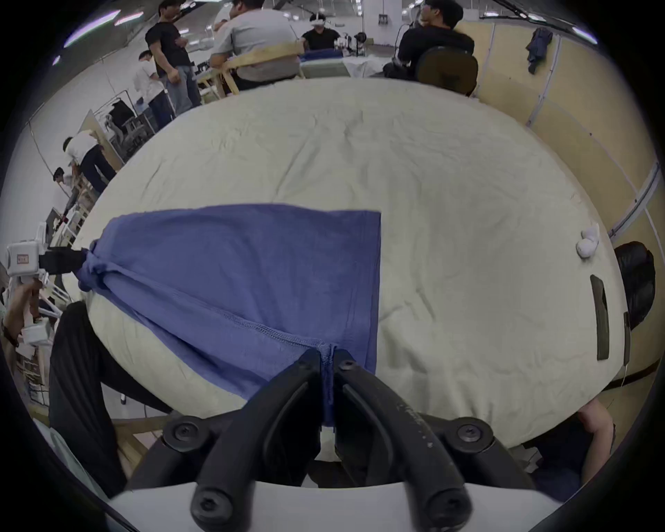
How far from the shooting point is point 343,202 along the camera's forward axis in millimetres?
215

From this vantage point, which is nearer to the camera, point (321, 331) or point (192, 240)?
point (321, 331)

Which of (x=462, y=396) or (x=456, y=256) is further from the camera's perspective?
(x=456, y=256)

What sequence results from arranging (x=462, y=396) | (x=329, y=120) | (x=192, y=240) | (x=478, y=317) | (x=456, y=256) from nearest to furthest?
(x=462, y=396)
(x=478, y=317)
(x=456, y=256)
(x=192, y=240)
(x=329, y=120)

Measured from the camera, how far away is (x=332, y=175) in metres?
0.24

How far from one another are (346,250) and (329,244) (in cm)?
1.7

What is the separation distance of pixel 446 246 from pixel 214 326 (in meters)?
0.23

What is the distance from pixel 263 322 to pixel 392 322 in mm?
102

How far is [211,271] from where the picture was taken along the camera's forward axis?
168mm

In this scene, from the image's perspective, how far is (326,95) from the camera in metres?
0.44

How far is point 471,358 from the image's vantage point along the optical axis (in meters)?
0.13

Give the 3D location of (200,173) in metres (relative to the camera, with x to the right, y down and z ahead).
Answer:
(-0.248, -0.174, 0.286)

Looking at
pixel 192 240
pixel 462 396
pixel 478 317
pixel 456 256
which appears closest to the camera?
pixel 462 396

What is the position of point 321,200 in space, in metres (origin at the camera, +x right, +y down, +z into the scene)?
(-0.013, -0.077, 0.219)

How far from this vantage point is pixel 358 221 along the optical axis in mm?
197

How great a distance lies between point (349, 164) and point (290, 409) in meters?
0.28

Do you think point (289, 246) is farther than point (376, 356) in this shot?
Yes

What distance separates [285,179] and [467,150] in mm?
335

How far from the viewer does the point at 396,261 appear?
17.6cm

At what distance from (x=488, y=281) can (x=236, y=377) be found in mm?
251

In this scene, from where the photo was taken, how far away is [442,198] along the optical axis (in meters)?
0.21

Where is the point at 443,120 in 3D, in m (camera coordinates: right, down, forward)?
(0.266, -0.353, 0.338)

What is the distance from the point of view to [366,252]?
7.03 inches
